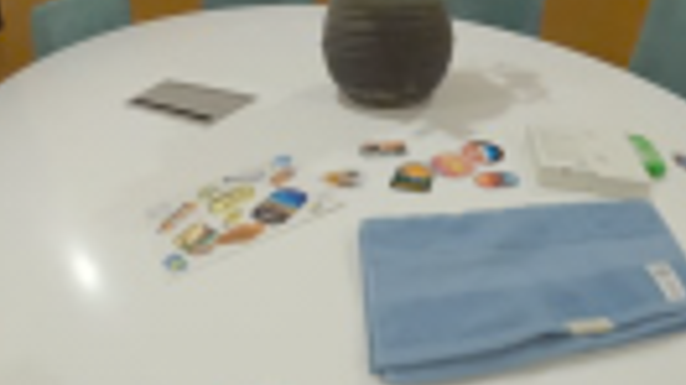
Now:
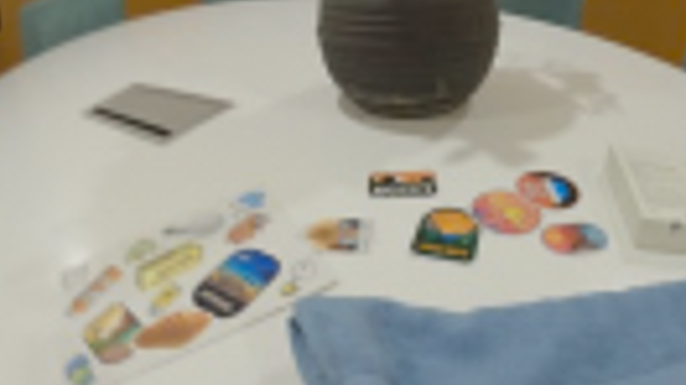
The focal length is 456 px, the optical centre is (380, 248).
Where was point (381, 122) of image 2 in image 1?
[368, 110]
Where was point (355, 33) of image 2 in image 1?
[350, 49]
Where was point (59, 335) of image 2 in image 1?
[155, 244]
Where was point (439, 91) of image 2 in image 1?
[409, 88]
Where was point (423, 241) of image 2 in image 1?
[397, 181]
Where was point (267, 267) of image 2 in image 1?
[299, 198]
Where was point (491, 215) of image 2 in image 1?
[442, 167]
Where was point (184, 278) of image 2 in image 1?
[243, 205]
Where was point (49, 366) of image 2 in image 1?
[151, 261]
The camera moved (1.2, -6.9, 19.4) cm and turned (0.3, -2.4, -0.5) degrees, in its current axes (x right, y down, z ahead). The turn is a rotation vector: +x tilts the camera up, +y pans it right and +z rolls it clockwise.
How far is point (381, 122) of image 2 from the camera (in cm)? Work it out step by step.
Same point in image 1: (368, 110)
Lens distortion: small
Without the rotation = (368, 110) rotated by (-0.3, 2.4, 0.5) degrees = (388, 113)
Parallax in y = 113 - 122 = -9 px, too small to triangulate
Depth ≈ 48.7 cm
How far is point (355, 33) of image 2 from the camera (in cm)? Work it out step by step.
Same point in image 1: (350, 49)
Lens distortion: too large to triangulate
Depth ≈ 40.5 cm
